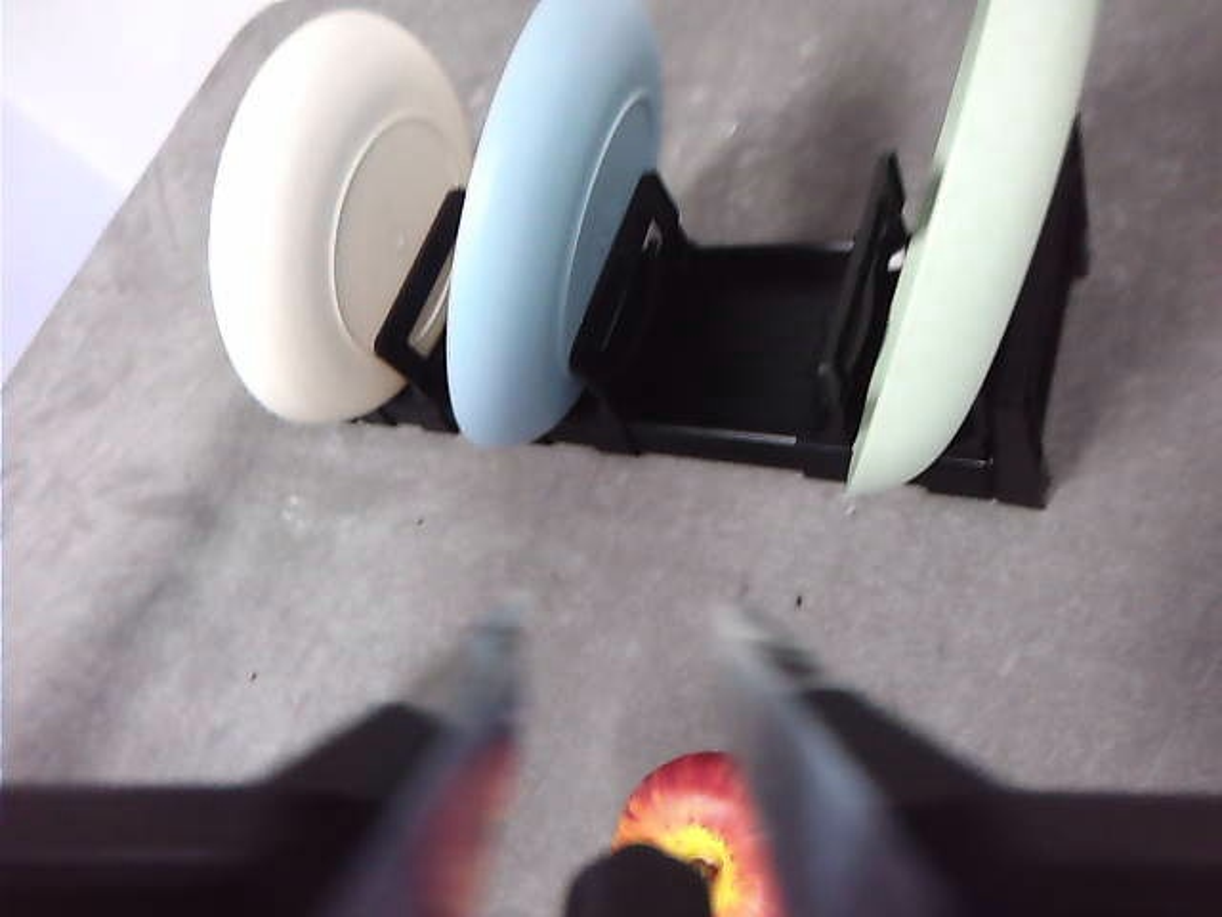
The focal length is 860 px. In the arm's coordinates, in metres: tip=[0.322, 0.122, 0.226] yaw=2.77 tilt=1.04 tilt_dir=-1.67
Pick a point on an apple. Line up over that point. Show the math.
Apple: pixel (690, 810)
Going straight down, the gripper lands at: (877, 865)
Offset right in the picture ≈ -0.045 m
Offset up in the picture ≈ 0.008 m
Picture right, in the arm's axes = (cos(yaw), sin(yaw)) = (cos(2.77), sin(2.77)) = (-0.932, 0.363)
Picture up, in the arm's axes = (-sin(yaw), cos(yaw)) = (-0.363, -0.932)
Move = offset right * picture right + offset up * picture up = -0.045 * (-0.932, 0.363) + 0.008 * (-0.363, -0.932) = (0.039, -0.024) m
Target = tip + move = (0.322, 0.122) + (0.039, -0.024) = (0.361, 0.098) m
Length of the move = sqrt(0.039^2 + (-0.024)^2) = 0.046 m
Lined up before the move (within 0.02 m)? 0.046 >= 0.02, so no
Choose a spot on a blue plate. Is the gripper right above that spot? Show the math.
Blue plate: pixel (569, 142)
Going straight down, the gripper lands at: (877, 865)
Offset right in the picture ≈ -0.038 m
Offset up in the picture ≈ 0.191 m
Picture right, in the arm's axes = (cos(yaw), sin(yaw)) = (cos(2.77), sin(2.77)) = (-0.932, 0.363)
Picture up, in the arm's axes = (-sin(yaw), cos(yaw)) = (-0.363, -0.932)
Move = offset right * picture right + offset up * picture up = -0.038 * (-0.932, 0.363) + 0.191 * (-0.363, -0.932) = (-0.034, -0.192) m
Target = tip + move = (0.322, 0.122) + (-0.034, -0.192) = (0.288, -0.070) m
Length of the move = sqrt((-0.034)^2 + (-0.192)^2) = 0.195 m
Lined up (within 0.02 m)? 0.195 >= 0.02, so no
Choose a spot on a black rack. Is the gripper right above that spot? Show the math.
Black rack: pixel (715, 352)
Going straight down, the gripper lands at: (877, 865)
Offset right in the picture ≈ -0.039 m
Offset up in the picture ≈ 0.229 m
Picture right, in the arm's axes = (cos(yaw), sin(yaw)) = (cos(2.77), sin(2.77)) = (-0.932, 0.363)
Picture up, in the arm's axes = (-sin(yaw), cos(yaw)) = (-0.363, -0.932)
Move = offset right * picture right + offset up * picture up = -0.039 * (-0.932, 0.363) + 0.229 * (-0.363, -0.932) = (-0.047, -0.228) m
Target = tip + move = (0.322, 0.122) + (-0.047, -0.228) = (0.275, -0.106) m
Length of the move = sqrt((-0.047)^2 + (-0.228)^2) = 0.233 m
Lined up (within 0.02 m)? 0.233 >= 0.02, so no
